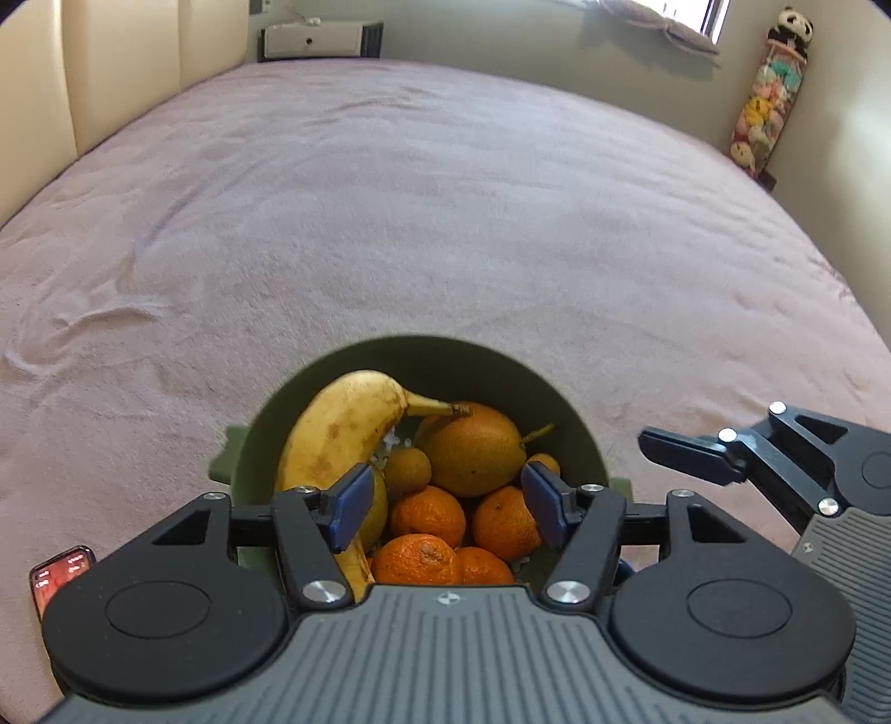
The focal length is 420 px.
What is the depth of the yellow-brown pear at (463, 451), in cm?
25.5
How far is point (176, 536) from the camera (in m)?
0.07
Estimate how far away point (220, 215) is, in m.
0.44
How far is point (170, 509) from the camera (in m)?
0.22
